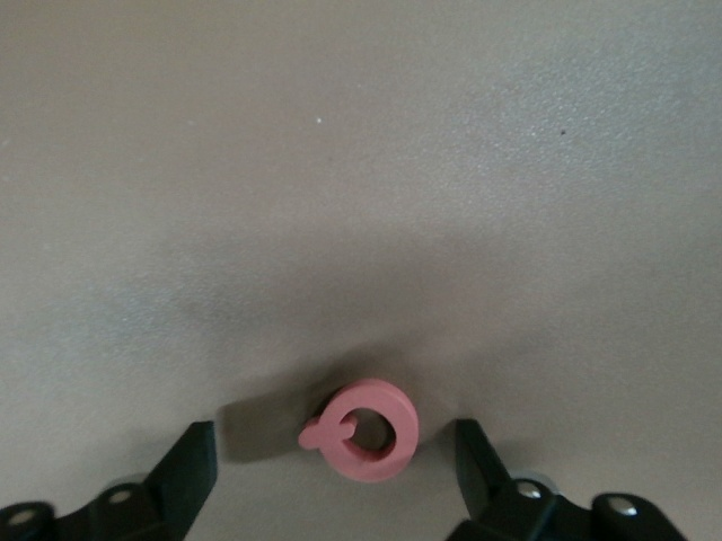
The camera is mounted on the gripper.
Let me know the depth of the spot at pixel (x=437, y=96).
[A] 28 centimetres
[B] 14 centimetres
[B] 14 centimetres
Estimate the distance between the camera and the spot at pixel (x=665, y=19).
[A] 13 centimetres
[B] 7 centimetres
[A] 13 centimetres
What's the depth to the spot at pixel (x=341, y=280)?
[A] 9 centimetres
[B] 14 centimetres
[B] 14 centimetres
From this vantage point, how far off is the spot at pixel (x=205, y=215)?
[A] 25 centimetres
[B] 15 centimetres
[B] 15 centimetres
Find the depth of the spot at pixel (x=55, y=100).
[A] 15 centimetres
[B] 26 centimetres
[A] 15 centimetres
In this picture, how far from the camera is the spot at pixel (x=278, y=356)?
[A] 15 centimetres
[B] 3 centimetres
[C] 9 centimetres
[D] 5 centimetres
[A] 15 centimetres
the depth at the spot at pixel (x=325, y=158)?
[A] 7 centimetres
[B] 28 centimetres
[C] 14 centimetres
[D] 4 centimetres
[C] 14 centimetres
